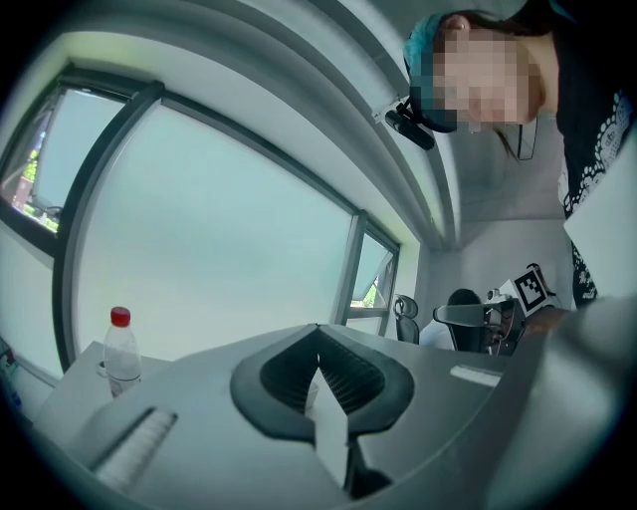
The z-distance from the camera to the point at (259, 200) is 80 centimeters.
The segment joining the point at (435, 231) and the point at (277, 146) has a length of 199 centimeters.
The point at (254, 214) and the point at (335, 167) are 56 centimeters apart.
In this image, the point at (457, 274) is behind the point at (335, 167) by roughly 103 centimeters.
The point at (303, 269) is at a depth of 101 centimeters.
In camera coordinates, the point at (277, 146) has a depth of 76 centimeters.
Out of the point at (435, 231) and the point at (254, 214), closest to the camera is the point at (254, 214).
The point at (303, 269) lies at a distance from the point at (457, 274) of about 247 centimeters.
